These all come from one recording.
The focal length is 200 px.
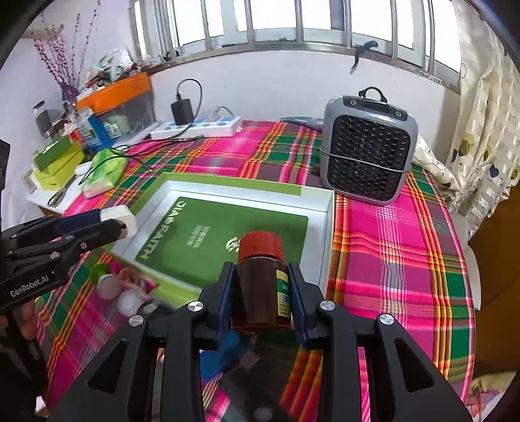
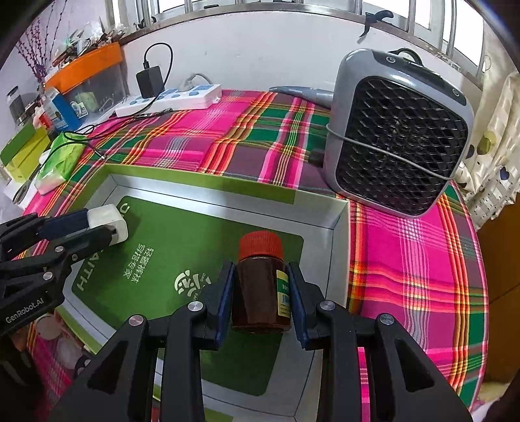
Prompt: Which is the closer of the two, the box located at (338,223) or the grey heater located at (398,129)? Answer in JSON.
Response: {"answer": "grey heater"}

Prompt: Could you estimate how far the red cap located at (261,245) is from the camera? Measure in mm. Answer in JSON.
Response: {"answer_mm": 109}

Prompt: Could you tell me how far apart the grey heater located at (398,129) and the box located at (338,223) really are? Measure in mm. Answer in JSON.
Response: {"answer_mm": 81}

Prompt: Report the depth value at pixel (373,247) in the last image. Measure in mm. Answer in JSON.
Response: {"answer_mm": 140}

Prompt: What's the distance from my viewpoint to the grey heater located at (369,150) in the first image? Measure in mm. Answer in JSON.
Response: {"answer_mm": 188}

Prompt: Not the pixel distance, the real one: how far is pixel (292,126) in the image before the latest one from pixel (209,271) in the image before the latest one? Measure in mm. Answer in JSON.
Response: {"answer_mm": 392}

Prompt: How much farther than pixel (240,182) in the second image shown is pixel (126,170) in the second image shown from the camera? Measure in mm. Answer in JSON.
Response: {"answer_mm": 23}

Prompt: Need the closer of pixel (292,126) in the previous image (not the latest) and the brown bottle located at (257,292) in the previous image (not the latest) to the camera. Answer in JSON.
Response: {"answer": "brown bottle located at (257,292) in the previous image (not the latest)"}

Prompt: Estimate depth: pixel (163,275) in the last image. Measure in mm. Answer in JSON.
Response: {"answer_mm": 131}

